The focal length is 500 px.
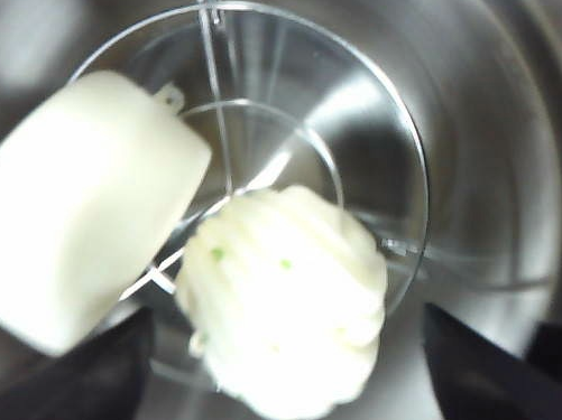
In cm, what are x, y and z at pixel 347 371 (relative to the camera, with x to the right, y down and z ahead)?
(1.6, 3.8, 12.1)

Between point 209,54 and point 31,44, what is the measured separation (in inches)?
2.08

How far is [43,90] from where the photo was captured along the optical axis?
150 mm

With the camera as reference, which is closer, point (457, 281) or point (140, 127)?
point (140, 127)

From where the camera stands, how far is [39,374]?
9.0cm

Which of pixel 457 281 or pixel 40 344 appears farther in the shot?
pixel 457 281

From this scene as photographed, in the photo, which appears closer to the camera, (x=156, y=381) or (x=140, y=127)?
(x=140, y=127)

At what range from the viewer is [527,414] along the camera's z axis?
0.258ft

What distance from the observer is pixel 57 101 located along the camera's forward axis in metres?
0.106

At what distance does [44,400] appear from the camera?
8.2cm

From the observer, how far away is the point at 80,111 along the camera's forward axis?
0.105 meters

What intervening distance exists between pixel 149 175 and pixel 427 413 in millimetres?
107

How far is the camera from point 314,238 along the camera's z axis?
0.117 m

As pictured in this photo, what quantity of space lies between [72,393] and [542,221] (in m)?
0.105

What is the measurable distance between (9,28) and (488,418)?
15.0 cm

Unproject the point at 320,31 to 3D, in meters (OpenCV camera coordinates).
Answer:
(0.013, -0.059, 0.165)

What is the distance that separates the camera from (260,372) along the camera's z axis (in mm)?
119

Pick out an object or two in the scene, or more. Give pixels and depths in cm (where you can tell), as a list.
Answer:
- wire rack (256, 134)
- pleated bun (286, 298): 11.4 cm
- smooth bun (65, 215): 10.3 cm
